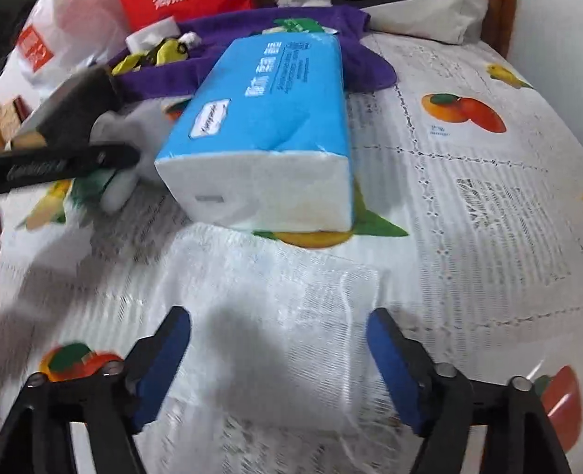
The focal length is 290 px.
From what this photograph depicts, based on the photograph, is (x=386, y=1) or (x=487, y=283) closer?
(x=487, y=283)

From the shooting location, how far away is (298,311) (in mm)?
129

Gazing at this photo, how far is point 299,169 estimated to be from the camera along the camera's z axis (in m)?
0.114

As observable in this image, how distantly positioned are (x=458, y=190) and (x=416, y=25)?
32.1 centimetres

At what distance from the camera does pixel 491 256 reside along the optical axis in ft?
0.432

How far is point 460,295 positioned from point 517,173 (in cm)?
12.2

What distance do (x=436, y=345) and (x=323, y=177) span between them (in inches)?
3.56

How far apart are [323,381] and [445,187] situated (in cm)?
13.4

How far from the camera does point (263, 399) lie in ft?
0.354

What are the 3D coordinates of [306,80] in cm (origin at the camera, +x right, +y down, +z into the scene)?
(0.9, -8.0, 13.2)

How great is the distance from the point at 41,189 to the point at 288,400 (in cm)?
30.5

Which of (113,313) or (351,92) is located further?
(351,92)

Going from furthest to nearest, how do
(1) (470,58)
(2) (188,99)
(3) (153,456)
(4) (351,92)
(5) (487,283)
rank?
(1) (470,58), (2) (188,99), (4) (351,92), (5) (487,283), (3) (153,456)

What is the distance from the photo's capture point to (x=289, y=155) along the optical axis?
0.109 m

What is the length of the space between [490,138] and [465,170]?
0.059 metres

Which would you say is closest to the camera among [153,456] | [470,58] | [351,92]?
[153,456]

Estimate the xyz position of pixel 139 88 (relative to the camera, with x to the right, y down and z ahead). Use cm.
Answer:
(-16.7, -16.6, 25.6)

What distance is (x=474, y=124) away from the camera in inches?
7.63

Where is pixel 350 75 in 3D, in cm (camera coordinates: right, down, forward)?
(5.2, -13.9, 21.6)

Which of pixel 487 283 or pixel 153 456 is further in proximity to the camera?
pixel 487 283

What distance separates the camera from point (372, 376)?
0.109 m

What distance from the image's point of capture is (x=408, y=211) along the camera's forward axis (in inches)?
6.03

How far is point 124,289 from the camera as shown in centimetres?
14.2
